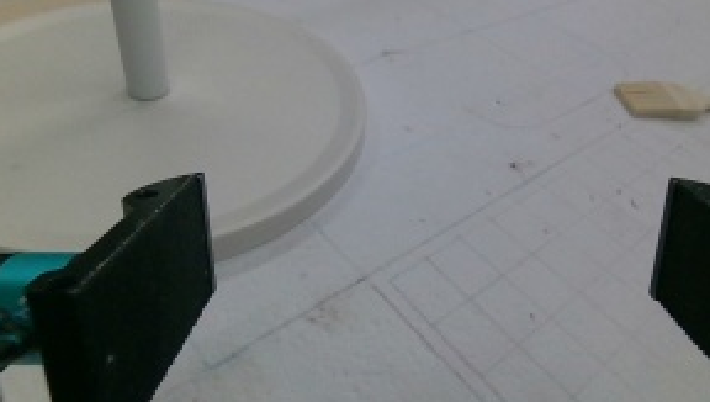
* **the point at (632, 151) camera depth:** 28.2 centimeters
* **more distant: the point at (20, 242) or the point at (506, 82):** The point at (506, 82)
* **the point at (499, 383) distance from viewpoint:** 17.7 centimeters
